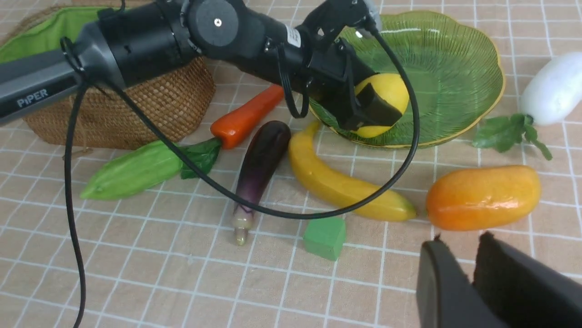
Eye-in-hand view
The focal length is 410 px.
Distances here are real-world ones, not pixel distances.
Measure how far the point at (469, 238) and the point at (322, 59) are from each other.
About 24.0 cm
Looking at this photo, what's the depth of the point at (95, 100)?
About 49.6 cm
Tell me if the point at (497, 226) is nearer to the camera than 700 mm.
Yes
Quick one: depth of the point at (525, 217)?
About 44.1 cm
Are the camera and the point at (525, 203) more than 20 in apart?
No
